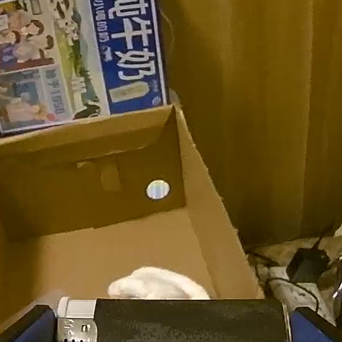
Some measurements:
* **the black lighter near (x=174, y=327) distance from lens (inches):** 5.2
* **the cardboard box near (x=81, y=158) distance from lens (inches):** 18.1
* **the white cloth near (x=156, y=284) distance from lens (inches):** 14.3
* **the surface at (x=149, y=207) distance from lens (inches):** 20.0
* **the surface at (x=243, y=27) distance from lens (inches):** 29.8
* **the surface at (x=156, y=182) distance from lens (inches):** 19.6
